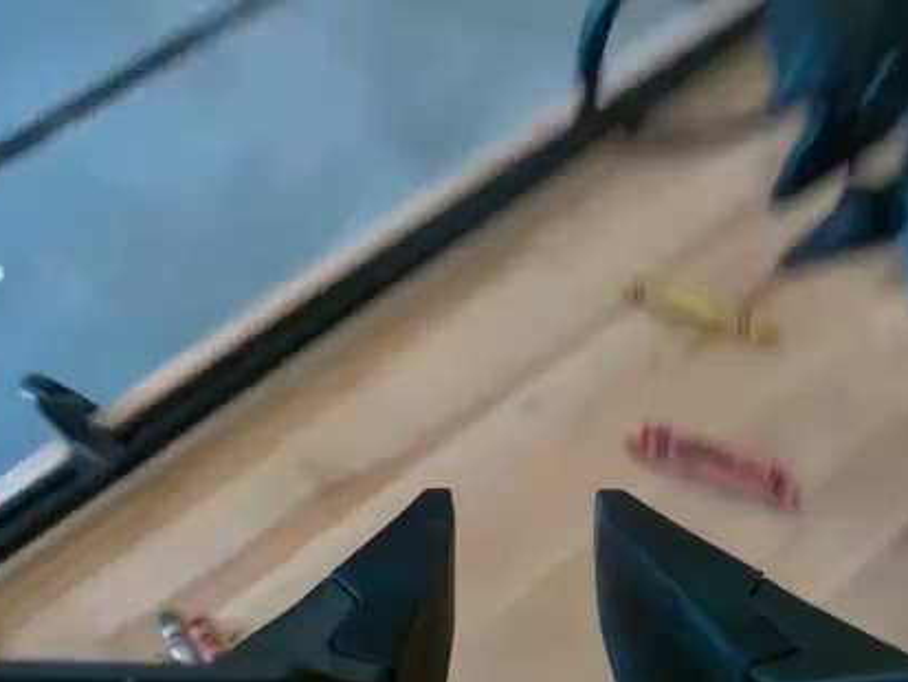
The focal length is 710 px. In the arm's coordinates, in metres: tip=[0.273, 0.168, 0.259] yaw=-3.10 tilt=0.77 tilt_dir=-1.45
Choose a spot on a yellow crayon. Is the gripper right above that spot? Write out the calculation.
Yellow crayon: at (722, 320)
Going straight down, the gripper lands at: (532, 656)
Error right in the image ≈ 0.113 m
Error up in the image ≈ 0.177 m
Image right, in the arm's axes = (cos(yaw), sin(yaw)) = (cos(-3.10), sin(-3.10)) = (-0.999, -0.042)
Image up, in the arm's axes = (-sin(yaw), cos(yaw)) = (0.042, -0.999)
Move = error right × image right + error up × image up = 0.113 × (-0.999, -0.042) + 0.177 × (0.042, -0.999) = (-0.105, -0.182) m
Goal = tip + move = (0.273, 0.168) + (-0.105, -0.182) = (0.168, -0.014) m
Distance to move = √((-0.105)² + (-0.182)²) = 0.210 m
Lined up (within 0.02 m)? 0.210 ≥ 0.02, so no
